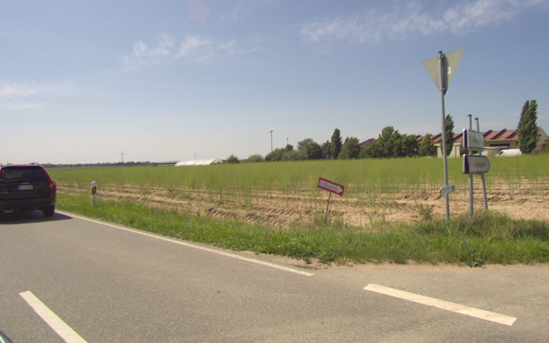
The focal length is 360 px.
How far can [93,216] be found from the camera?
12.3 m

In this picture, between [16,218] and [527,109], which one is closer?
[16,218]

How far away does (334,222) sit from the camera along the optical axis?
939cm

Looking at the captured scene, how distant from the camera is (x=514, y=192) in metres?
12.9

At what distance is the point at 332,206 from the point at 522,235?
8.09m

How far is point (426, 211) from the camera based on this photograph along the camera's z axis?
36.8 feet

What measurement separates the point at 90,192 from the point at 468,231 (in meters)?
12.9

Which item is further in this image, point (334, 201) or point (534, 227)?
point (334, 201)

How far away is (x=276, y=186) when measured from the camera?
1991 centimetres

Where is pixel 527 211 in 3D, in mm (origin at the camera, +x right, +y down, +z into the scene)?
(6700, 1034, 9274)

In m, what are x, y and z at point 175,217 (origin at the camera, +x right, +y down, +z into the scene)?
(-3.20, 1.47, 12.05)

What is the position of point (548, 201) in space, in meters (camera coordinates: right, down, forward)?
(8.27, 0.89, 10.51)

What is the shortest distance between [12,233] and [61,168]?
6.79 feet

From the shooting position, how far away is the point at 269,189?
1753 centimetres

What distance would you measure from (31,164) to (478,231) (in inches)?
437

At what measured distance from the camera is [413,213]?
9919 millimetres

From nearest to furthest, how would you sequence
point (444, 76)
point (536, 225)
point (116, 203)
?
point (444, 76) < point (536, 225) < point (116, 203)

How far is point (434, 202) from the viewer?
13.0 metres

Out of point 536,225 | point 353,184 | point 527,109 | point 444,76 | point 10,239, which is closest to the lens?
point 444,76

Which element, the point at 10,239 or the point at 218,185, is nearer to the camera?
the point at 10,239

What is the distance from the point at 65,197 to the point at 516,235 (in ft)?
35.8

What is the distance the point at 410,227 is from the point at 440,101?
3.17m

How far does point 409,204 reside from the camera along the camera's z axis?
38.9 feet
